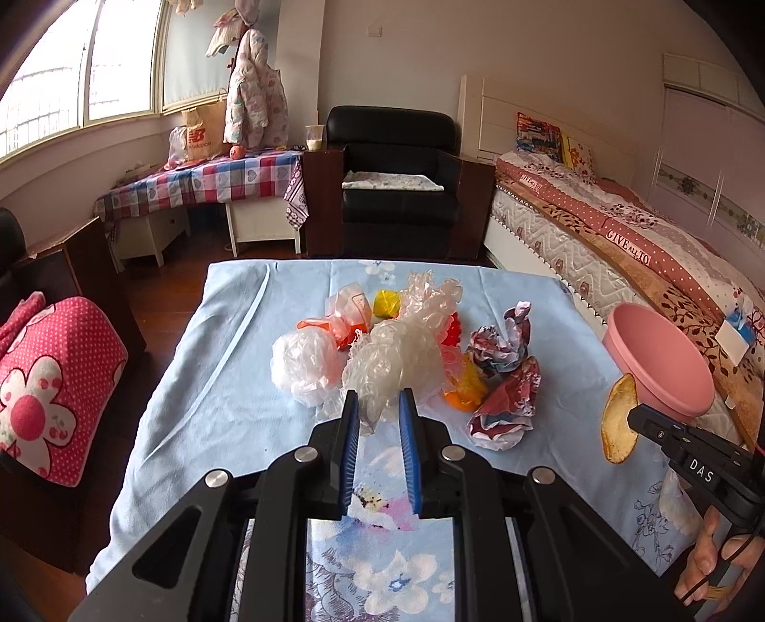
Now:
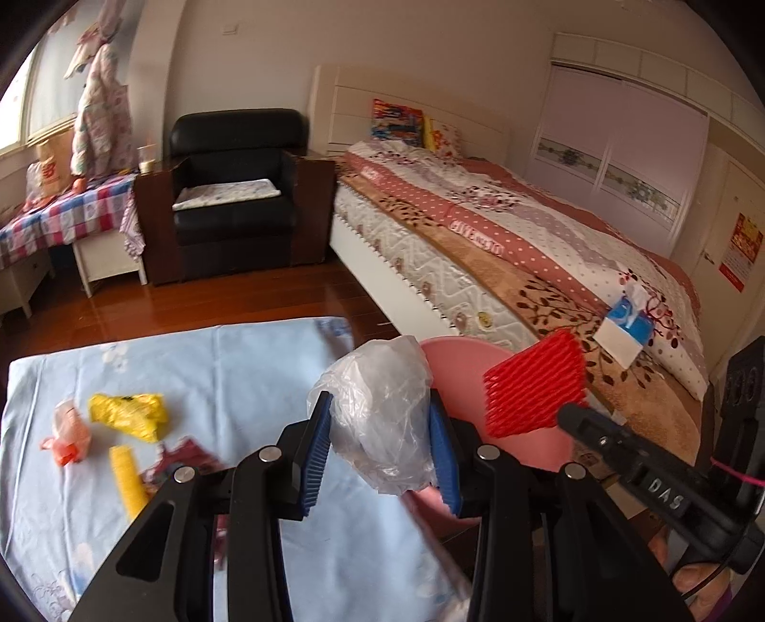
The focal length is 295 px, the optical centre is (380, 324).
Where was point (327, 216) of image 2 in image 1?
[485, 216]
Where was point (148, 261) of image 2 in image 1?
[307, 231]
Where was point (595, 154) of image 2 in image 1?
[710, 184]
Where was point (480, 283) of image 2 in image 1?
[633, 285]
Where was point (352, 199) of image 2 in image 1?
[512, 203]
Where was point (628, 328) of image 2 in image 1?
[739, 330]
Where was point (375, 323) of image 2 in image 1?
hidden
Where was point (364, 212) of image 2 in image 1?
[524, 216]
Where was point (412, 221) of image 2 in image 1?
[574, 227]
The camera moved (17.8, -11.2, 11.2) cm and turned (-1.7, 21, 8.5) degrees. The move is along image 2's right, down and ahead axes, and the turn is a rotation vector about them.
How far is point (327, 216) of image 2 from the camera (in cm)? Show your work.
Match in image 1: (485, 216)
Lens distortion: too large to triangulate
Depth by eye: about 133.1 cm
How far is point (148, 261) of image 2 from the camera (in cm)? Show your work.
Match in image 1: (307, 231)
Lens distortion: too large to triangulate
Depth by eye: about 101.1 cm
